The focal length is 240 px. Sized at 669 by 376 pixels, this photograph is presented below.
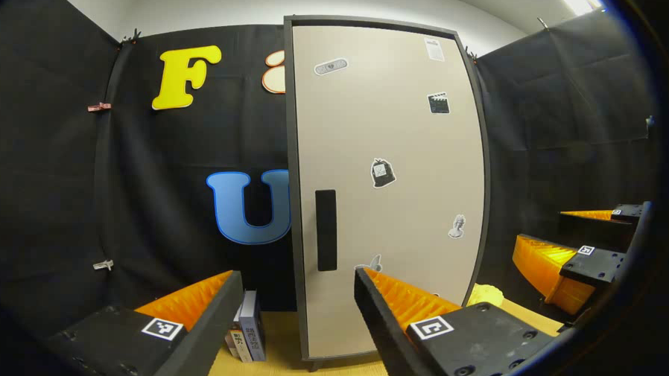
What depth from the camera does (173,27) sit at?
26.17 inches

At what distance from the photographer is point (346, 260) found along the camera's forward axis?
38.4 centimetres

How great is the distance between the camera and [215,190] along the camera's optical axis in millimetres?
756

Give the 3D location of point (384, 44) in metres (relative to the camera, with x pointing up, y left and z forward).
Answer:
(0.298, -0.107, 0.365)

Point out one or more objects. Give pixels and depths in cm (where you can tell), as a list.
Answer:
- tall beige cabinet [388, 187]: 38.0 cm
- yellow coaster [483, 295]
- black vertical handle [326, 231]: 37.5 cm

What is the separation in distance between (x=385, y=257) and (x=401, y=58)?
0.402m

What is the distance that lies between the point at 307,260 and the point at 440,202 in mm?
252

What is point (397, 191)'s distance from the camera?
382 millimetres

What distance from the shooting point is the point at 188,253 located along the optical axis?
29.36 inches

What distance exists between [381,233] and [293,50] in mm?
390

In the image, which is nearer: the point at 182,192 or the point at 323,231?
the point at 323,231

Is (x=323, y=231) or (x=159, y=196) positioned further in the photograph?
(x=159, y=196)

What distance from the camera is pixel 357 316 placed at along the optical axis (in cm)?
40.2

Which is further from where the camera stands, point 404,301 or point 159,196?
point 159,196

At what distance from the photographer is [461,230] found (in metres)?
0.402

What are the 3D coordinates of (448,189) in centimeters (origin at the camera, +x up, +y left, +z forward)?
(-0.8, -20.3, 39.2)

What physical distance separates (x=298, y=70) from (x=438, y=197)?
34.5 centimetres

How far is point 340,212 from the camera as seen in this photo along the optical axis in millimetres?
375
